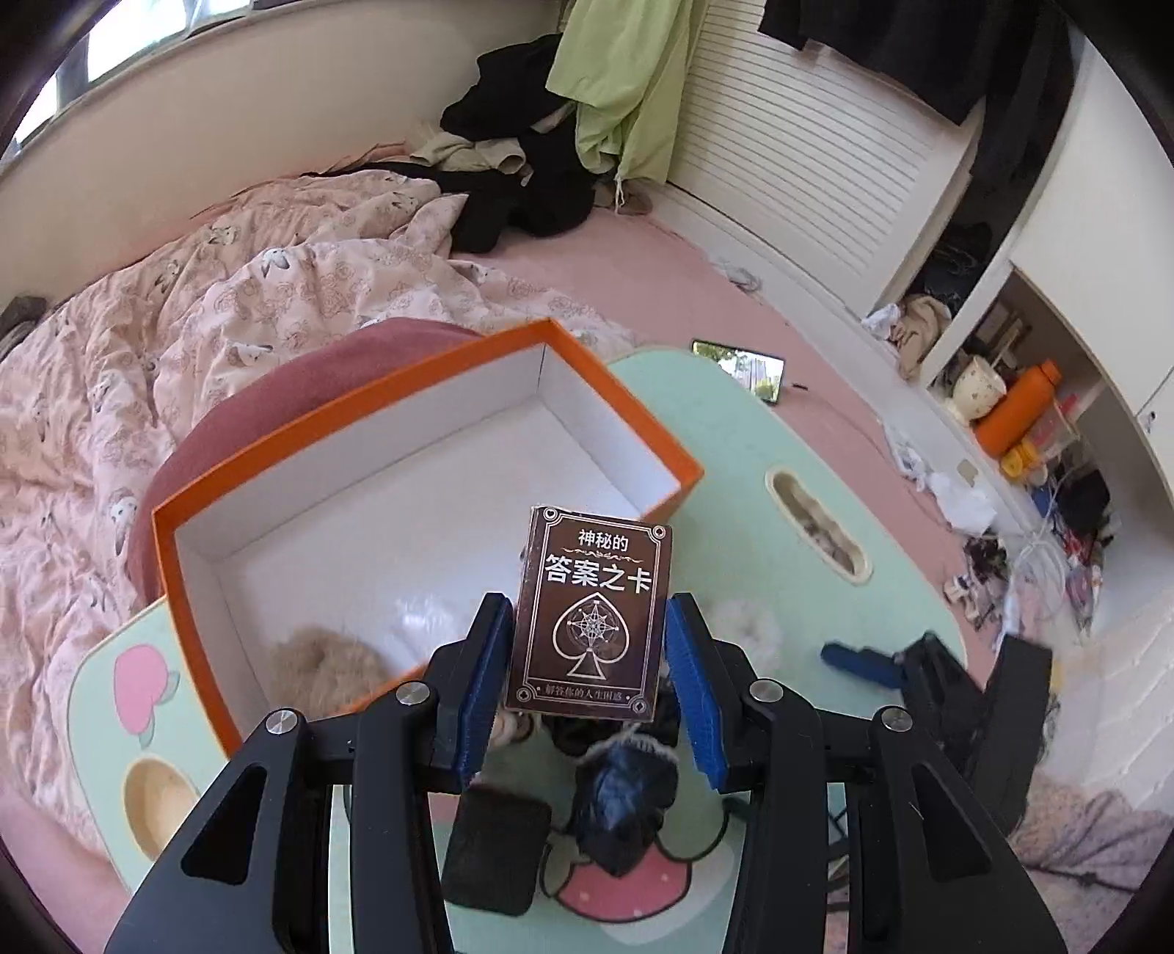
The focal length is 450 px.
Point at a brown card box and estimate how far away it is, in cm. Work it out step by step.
Location: (588, 637)
Edges: (579, 716), (603, 516)
Span in pixels = √((603 − 579)² + (716 − 516)²) = 201 px
Real span ≈ 5.2 cm
Depth = focal length × real span / span in pixels = 450 × 5.2 / 201 = 11.6 cm
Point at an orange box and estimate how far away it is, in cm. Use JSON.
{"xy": [393, 498], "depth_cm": 23.4}
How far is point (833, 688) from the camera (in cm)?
22.8
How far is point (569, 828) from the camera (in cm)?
17.6
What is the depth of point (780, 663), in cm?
23.4
